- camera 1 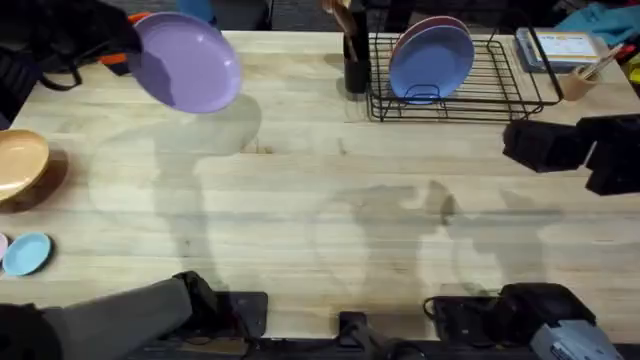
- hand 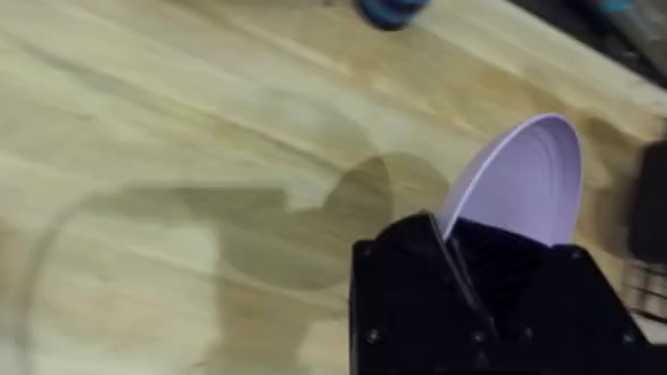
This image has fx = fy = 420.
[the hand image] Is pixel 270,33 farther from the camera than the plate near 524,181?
Yes
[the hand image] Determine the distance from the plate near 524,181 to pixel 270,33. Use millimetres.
302 mm
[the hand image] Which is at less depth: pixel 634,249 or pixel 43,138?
Pixel 43,138
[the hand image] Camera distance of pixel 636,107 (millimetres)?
570 mm
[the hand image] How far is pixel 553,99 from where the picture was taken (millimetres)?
529 mm
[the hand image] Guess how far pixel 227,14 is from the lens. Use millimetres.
421 mm
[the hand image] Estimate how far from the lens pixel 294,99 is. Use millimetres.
427 mm
